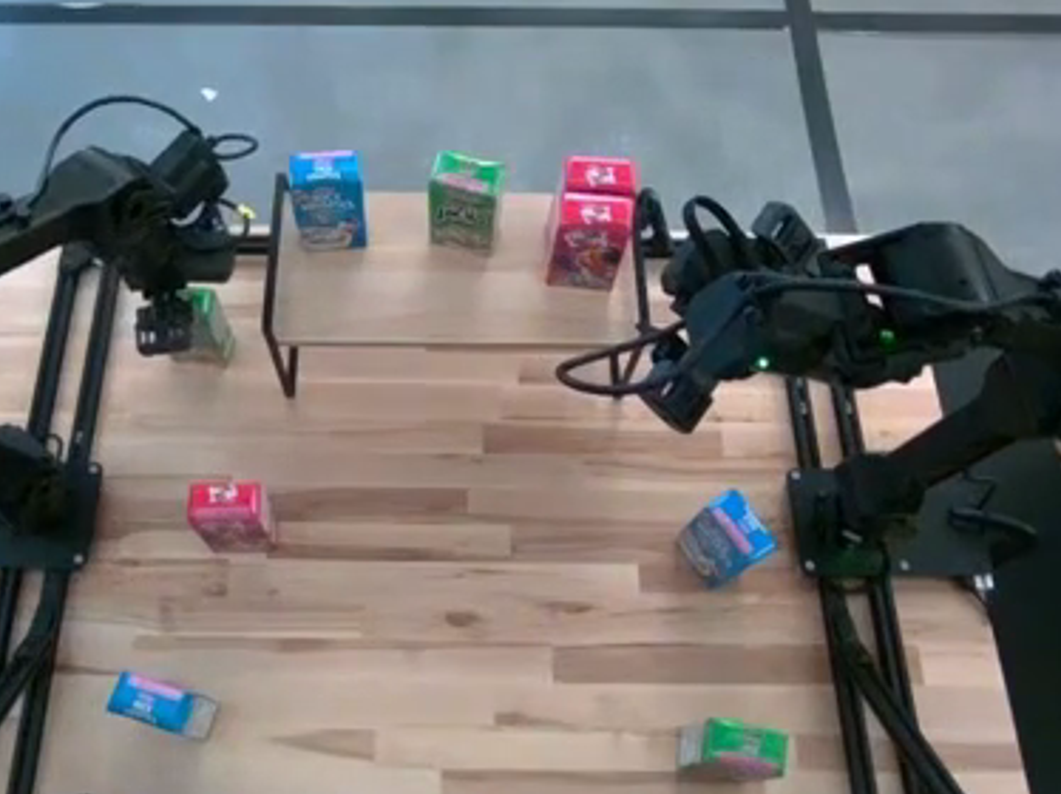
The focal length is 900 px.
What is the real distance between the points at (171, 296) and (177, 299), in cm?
0.7
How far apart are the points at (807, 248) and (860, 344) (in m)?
0.17
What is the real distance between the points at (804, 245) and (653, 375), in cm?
15.3
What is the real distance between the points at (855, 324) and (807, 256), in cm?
15.7
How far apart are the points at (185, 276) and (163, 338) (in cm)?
6.9
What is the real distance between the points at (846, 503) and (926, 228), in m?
0.46
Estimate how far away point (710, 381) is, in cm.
67.7
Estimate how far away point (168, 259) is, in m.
0.92
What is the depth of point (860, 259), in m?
0.56
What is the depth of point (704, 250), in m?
0.61
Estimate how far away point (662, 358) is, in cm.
65.5
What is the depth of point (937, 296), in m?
0.51
